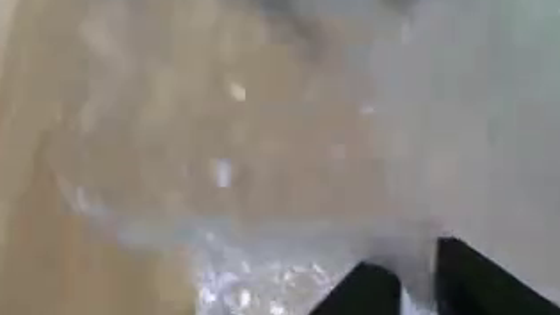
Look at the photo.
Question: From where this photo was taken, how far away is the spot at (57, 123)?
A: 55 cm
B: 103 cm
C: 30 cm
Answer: C: 30 cm

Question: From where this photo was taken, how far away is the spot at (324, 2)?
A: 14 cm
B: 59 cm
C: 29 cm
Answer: C: 29 cm

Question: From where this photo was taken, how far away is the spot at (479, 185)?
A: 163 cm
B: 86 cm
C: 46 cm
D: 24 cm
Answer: D: 24 cm

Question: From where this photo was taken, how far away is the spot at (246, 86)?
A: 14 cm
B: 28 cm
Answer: B: 28 cm

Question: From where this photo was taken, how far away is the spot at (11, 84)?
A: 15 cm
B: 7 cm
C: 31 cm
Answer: C: 31 cm

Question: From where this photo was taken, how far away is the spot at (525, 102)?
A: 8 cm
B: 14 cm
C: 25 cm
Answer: C: 25 cm

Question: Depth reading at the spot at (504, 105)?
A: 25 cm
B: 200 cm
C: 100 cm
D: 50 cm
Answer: A: 25 cm

